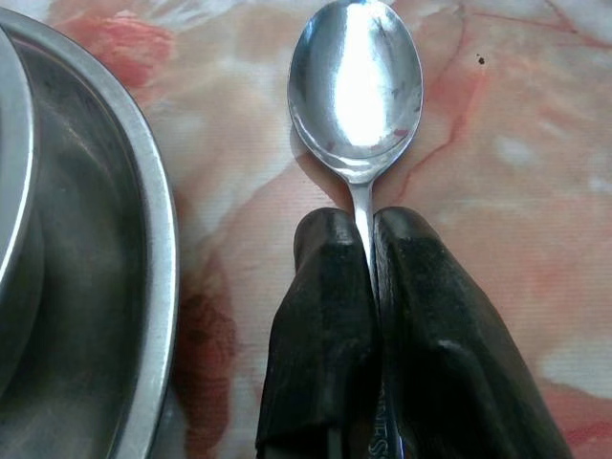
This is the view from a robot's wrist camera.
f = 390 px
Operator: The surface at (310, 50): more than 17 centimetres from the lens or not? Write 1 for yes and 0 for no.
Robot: 0
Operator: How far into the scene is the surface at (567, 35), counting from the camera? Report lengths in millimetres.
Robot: Close to 144 millimetres.
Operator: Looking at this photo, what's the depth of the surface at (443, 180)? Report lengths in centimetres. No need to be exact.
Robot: 11 centimetres or so.
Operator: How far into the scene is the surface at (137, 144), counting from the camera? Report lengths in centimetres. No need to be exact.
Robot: Maybe 8 centimetres.
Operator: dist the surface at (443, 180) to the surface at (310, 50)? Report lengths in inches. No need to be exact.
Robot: Approximately 2 inches.
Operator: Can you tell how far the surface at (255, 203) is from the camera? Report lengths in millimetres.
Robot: I'd say 111 millimetres.
